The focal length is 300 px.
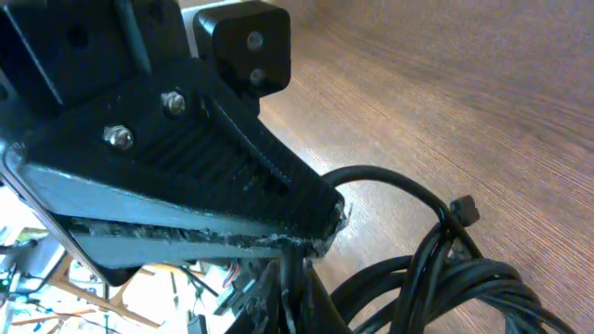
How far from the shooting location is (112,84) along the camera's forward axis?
0.309 feet

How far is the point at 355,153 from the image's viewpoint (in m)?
0.415

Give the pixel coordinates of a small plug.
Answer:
(463, 209)

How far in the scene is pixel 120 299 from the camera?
1845 mm

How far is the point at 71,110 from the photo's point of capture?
8.3cm

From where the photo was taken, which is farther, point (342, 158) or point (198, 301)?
point (198, 301)

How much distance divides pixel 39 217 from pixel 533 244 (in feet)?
1.072

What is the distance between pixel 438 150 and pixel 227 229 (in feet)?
1.044

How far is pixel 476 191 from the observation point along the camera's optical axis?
297mm

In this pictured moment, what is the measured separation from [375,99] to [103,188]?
40.7cm

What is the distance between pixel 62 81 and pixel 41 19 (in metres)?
0.016

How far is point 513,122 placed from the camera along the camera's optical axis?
0.302 metres

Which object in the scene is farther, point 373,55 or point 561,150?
point 373,55

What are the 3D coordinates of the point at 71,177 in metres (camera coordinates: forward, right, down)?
(0.072, -0.054, 0.003)

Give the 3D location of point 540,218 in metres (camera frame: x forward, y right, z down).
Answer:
(0.256, 0.211, 0.045)

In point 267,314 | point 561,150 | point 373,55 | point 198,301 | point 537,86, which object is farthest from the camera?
point 198,301

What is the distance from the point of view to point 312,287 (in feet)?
0.240

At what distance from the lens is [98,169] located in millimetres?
74
